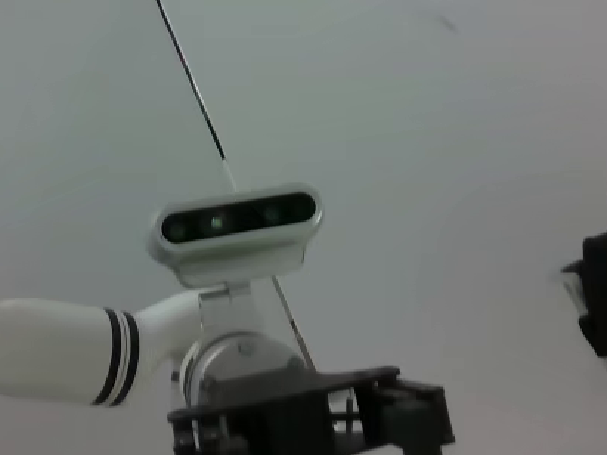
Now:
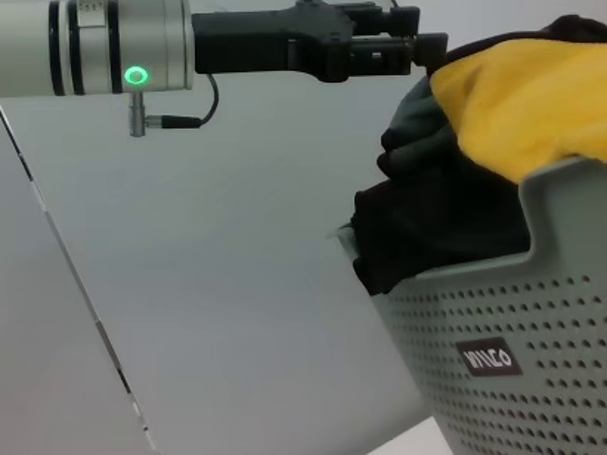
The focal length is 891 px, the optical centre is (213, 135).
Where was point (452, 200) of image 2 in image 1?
out of view
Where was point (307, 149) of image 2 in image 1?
[529, 168]
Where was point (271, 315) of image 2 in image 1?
[481, 344]
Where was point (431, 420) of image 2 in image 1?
out of view
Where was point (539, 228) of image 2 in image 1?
out of view
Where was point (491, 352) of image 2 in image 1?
out of view
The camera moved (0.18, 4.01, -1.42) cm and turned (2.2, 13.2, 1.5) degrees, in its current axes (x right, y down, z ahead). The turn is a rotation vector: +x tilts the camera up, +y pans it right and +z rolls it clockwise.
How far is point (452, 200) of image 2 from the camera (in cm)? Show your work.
Same point in image 1: out of view, so can't triangulate
Depth ≈ 51.2 cm
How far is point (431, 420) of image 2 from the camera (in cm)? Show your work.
Same point in image 1: out of view, so can't triangulate
Depth ≈ 74.3 cm
